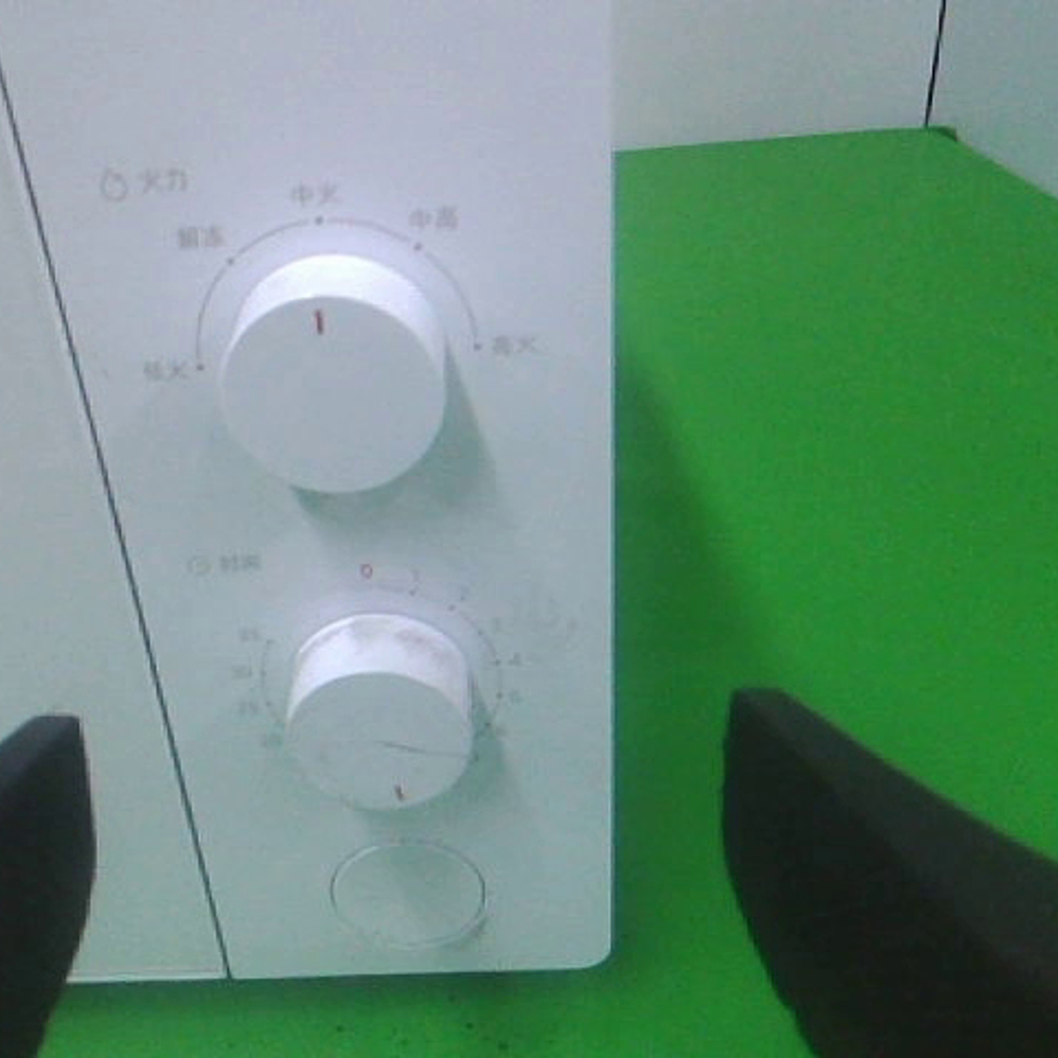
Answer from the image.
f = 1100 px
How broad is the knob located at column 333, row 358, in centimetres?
3.5 centimetres
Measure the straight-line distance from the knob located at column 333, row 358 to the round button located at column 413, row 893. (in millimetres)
140 millimetres
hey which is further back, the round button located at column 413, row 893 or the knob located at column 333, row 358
the round button
